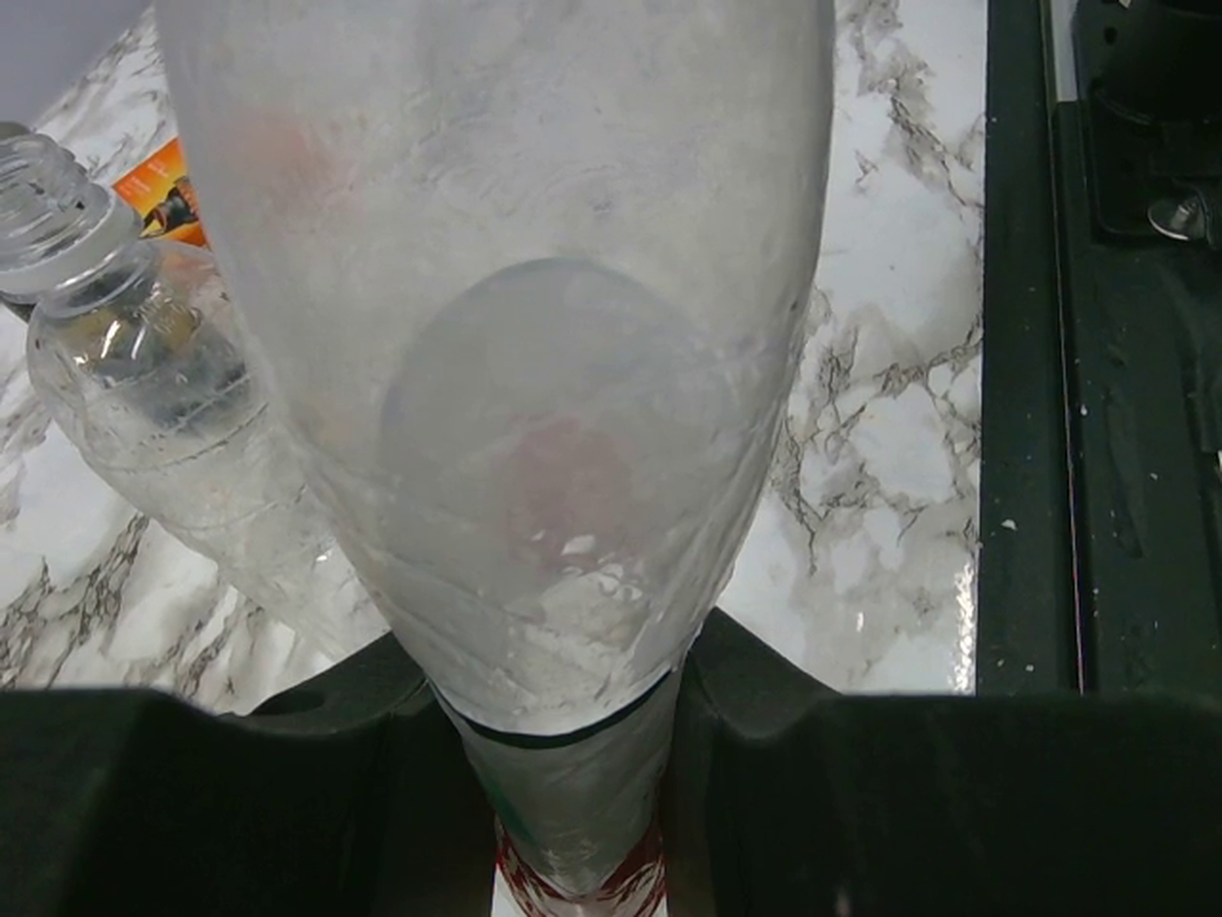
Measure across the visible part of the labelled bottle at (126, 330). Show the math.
Real size ~ 13.6 cm
Edge pixels: (36, 136), (252, 598)
Size in the image = sqrt((252 - 36)**2 + (598 - 136)**2) = 510 px
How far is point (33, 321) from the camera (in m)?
0.16
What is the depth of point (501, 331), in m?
0.05
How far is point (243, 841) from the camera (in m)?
0.04
